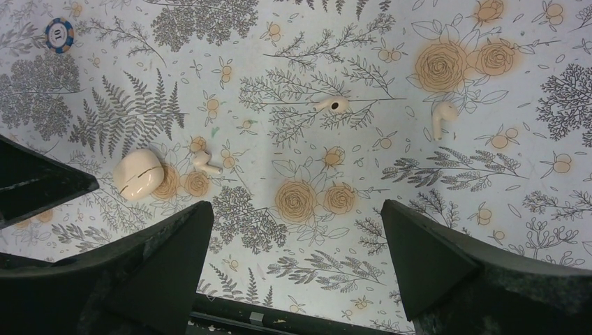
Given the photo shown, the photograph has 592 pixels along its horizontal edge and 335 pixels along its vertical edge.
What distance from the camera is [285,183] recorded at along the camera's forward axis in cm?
28.8

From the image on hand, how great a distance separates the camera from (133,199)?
33.1cm

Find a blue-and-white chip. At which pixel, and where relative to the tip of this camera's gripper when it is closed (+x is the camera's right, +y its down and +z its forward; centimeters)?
[59,33], offset (-27.9, -17.9, 20.0)

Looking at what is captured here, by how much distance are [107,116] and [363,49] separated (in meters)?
0.285

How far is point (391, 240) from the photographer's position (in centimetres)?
13.9

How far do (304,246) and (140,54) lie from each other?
0.267m

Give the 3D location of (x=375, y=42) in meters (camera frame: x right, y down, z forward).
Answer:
(0.068, -0.112, 0.264)

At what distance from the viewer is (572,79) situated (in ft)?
0.752

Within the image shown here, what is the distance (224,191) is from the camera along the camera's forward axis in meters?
0.304

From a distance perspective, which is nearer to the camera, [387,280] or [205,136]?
[387,280]

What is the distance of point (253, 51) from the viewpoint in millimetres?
292

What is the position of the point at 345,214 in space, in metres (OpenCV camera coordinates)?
(0.042, 0.040, 0.275)

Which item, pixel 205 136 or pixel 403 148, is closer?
pixel 403 148

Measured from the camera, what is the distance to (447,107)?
24.3cm

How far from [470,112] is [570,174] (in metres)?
0.088

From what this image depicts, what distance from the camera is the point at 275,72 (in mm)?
287

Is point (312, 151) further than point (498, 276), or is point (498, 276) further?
point (312, 151)

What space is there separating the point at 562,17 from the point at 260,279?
13.21 inches
